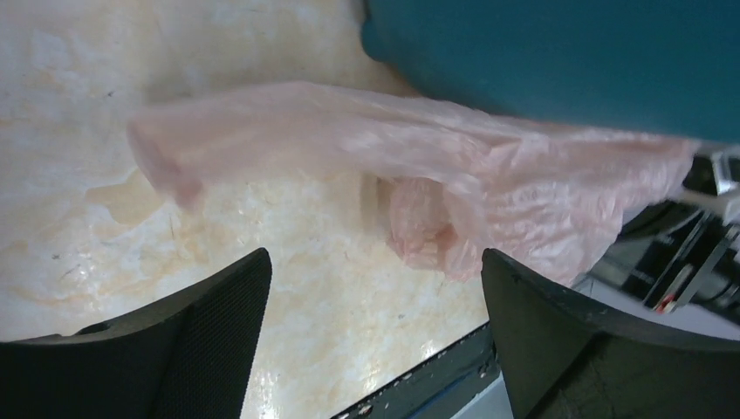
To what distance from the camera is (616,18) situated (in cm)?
16.2

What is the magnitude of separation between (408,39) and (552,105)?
102 mm

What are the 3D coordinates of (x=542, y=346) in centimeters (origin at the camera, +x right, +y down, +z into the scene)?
(4.2, 3.4, 9.4)

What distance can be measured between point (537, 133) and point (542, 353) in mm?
199

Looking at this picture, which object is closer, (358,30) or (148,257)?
(148,257)

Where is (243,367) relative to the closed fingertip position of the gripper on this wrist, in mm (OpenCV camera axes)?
(-42, 31, -31)

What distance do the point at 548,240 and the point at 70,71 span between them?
1.025 feet

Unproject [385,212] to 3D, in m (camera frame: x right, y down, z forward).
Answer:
(0.009, 0.003, 0.356)

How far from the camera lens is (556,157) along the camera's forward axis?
0.269 metres

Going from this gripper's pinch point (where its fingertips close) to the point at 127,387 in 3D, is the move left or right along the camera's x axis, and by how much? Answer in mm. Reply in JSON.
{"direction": "left", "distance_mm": 43}

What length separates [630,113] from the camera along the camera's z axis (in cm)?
20.0

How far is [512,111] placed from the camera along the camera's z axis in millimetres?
255

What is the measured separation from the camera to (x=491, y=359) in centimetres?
56.9

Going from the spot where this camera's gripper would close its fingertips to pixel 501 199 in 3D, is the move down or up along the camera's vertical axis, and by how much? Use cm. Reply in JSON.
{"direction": "up", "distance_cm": 2.6}

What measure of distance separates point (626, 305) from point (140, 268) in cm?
40.1

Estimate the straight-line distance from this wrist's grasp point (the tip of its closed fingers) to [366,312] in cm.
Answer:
23.4

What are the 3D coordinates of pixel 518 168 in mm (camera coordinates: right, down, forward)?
(99, -29, 261)

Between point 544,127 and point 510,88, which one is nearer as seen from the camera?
point 510,88

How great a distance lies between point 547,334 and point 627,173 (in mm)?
248

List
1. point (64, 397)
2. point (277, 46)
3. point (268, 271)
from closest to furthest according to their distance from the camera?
1. point (64, 397)
2. point (268, 271)
3. point (277, 46)

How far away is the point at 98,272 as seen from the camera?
0.695 feet

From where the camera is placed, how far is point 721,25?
139 millimetres

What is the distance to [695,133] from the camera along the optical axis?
0.621 feet

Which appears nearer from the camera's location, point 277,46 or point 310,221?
point 277,46

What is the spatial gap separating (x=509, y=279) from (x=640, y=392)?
0.058 m

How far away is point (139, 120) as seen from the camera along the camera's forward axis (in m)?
0.195

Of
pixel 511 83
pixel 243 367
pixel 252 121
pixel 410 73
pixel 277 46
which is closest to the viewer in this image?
pixel 243 367
